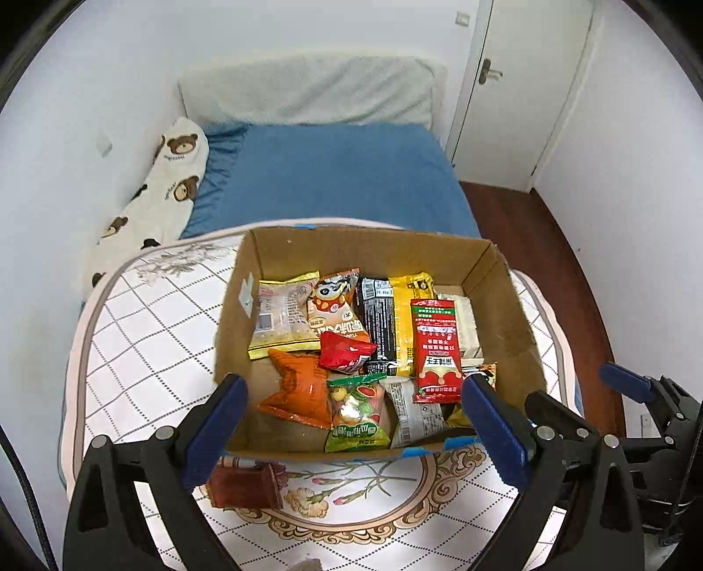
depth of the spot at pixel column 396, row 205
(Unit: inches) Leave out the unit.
39.2
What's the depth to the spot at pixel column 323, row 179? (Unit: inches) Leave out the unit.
41.4
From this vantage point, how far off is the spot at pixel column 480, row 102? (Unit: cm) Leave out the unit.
125.8
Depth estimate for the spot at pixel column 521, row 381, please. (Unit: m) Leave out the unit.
0.274
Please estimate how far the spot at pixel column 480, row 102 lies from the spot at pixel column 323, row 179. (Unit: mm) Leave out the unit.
1241
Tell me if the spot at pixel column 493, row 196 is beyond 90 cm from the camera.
Yes
